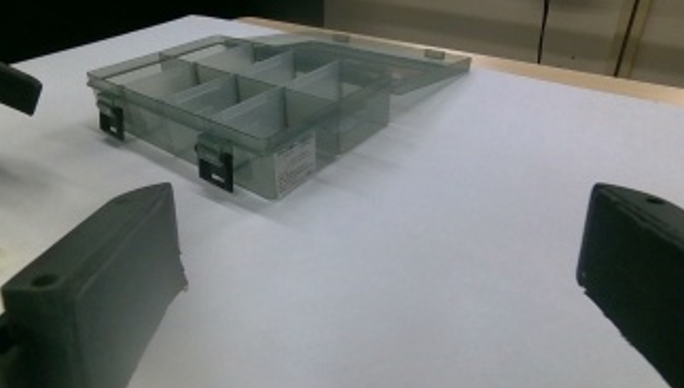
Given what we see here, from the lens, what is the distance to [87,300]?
0.199 feet

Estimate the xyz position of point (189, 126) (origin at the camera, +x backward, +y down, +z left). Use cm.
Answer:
(-27.2, -4.1, 9.1)

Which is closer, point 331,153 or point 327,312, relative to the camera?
point 327,312

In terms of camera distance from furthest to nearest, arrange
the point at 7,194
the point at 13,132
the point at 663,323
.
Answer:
the point at 13,132 → the point at 7,194 → the point at 663,323

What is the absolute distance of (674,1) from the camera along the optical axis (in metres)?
1.197

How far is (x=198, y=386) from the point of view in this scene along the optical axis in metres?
0.171

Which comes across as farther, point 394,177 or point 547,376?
point 394,177

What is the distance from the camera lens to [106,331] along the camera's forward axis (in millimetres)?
66

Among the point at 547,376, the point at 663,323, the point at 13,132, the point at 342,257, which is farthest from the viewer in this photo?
the point at 13,132

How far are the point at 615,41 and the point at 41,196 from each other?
58.53 inches

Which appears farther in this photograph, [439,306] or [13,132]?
[13,132]

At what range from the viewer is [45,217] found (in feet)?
0.855

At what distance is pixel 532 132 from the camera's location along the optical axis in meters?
0.327

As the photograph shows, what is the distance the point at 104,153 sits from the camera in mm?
322

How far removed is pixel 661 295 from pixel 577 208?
7.62 inches

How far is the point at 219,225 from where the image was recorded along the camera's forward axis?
9.86 inches

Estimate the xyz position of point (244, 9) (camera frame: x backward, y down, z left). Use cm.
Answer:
(-117.5, -48.1, 25.4)

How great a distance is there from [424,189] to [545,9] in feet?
4.395

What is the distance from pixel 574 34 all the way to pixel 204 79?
1343 millimetres

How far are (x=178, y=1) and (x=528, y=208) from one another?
990mm

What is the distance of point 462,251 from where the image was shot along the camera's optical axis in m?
0.228

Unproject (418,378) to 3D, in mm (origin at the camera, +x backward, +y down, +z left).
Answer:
(-172, 68, -28)

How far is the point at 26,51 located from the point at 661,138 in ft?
3.085
